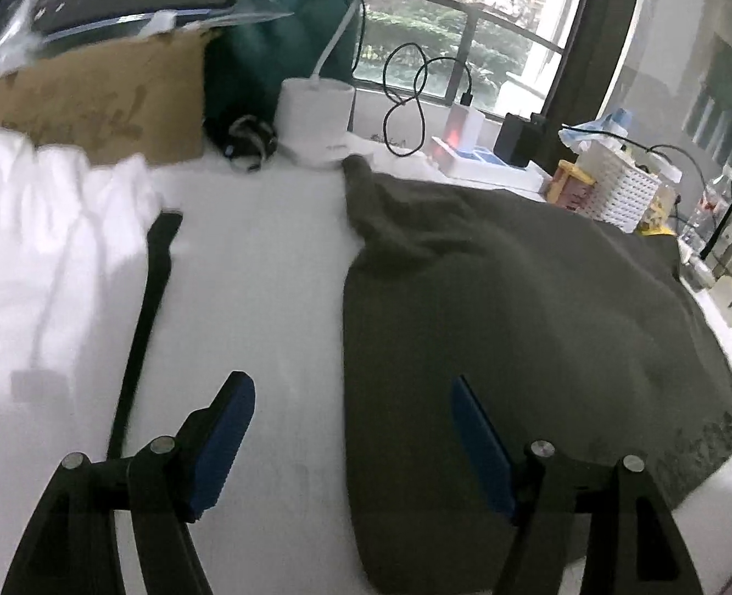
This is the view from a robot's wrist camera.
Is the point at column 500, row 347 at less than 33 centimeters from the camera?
Yes.
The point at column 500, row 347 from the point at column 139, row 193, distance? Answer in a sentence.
The direct distance between the point at column 500, row 347 and the point at column 139, row 193 works out to 24.3 centimeters.
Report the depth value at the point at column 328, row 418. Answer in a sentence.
The point at column 328, row 418 sits 14.8 centimeters from the camera.
